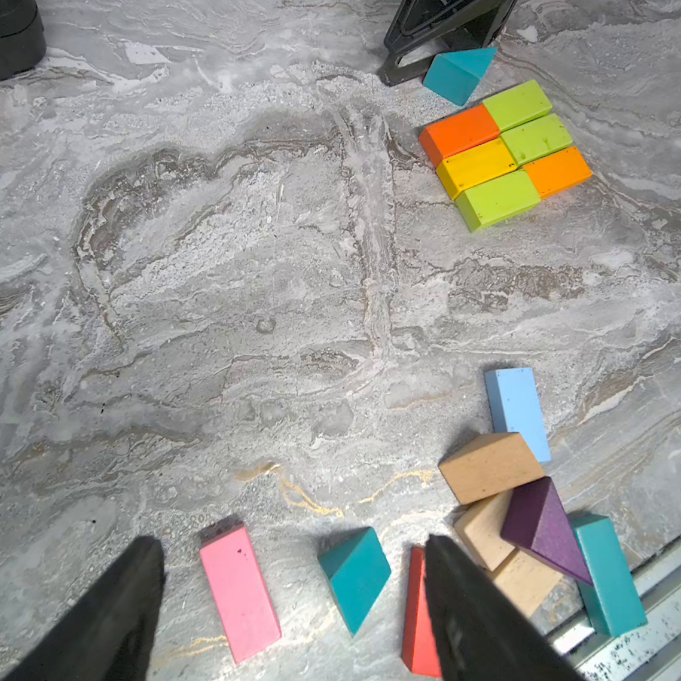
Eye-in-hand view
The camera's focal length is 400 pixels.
The pink block at (240, 592): nearer than 10 inches to the end effector's fingertips?
yes
How distant is the purple triangle at (537, 529) from the gripper fingertips, in inches?
It's 7.9 inches.
